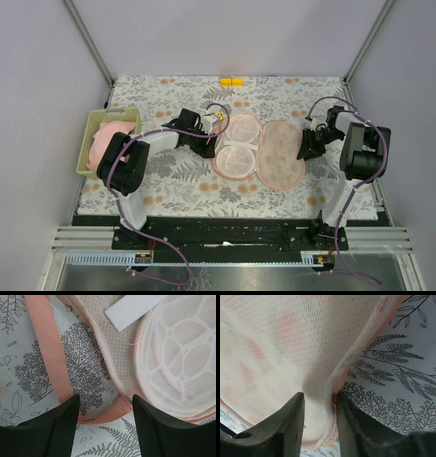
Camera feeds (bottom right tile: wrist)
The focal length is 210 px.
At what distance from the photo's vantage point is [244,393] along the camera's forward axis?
0.213 meters

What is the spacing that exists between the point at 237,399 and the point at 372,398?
0.513 ft

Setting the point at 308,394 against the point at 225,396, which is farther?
the point at 225,396

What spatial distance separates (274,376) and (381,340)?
9.6 cm

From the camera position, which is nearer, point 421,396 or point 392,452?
point 392,452

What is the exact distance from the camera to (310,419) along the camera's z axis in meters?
0.178

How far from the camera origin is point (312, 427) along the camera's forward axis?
0.185m

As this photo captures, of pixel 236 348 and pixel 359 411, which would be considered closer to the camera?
pixel 359 411

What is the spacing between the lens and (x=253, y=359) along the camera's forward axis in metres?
0.171

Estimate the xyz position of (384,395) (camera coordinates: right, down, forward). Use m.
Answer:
(0.034, 0.012, 0.130)

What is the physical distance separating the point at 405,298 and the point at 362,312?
0.019 m

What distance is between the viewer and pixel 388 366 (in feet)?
0.377

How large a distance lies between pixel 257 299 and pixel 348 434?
0.309 ft

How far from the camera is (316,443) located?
0.197 metres

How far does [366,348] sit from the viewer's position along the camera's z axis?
11.3 centimetres

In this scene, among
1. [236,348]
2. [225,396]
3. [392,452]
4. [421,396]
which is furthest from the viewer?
[225,396]

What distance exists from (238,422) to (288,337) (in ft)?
0.799

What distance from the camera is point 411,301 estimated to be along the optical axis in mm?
88

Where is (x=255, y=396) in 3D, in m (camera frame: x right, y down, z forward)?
(-0.073, 0.021, 0.208)

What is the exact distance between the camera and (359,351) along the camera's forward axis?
10.6 cm

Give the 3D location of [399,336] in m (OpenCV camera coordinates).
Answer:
(0.034, -0.019, 0.101)

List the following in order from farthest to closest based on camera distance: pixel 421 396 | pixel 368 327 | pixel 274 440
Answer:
pixel 421 396
pixel 368 327
pixel 274 440

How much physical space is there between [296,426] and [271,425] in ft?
0.056
